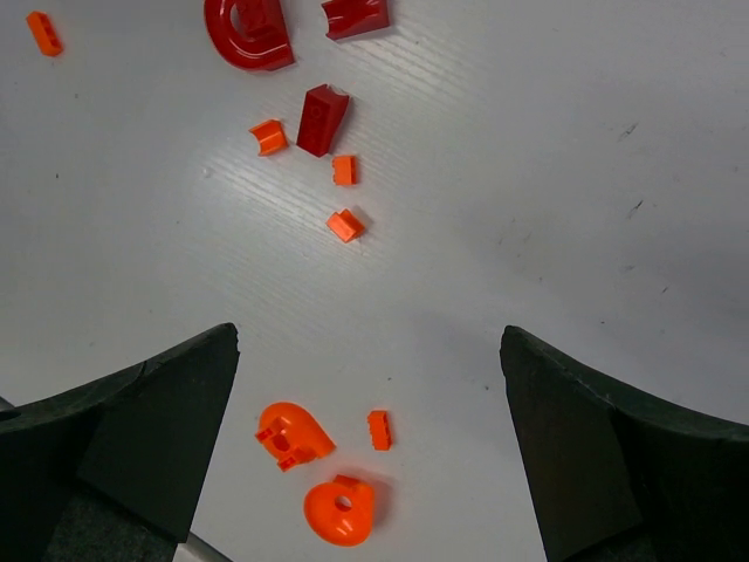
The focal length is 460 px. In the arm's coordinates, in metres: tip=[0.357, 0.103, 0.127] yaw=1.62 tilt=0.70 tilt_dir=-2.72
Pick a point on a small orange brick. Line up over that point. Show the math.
Small orange brick: pixel (346, 227)
Spot straight below the gripper: (438, 266)
Offset right in the picture ≈ -0.047 m
Offset up in the picture ≈ 0.021 m
Picture right, in the arm's axes = (cos(yaw), sin(yaw)) = (cos(1.62), sin(1.62)) = (-0.049, 0.999)
Picture up, in the arm's axes = (-sin(yaw), cos(yaw)) = (-0.999, -0.049)
Move = offset right · picture right + offset up · picture up = -0.047 · (-0.049, 0.999) + 0.021 · (-0.999, -0.049) = (-0.019, -0.048) m
New position = tip + move = (0.357, 0.103) + (-0.019, -0.048) = (0.338, 0.055) m
Length of the move = √((-0.019)² + (-0.048)²) = 0.052 m
Lined up to begin with (within 0.02 m)? 0.052 ≥ 0.02, so no
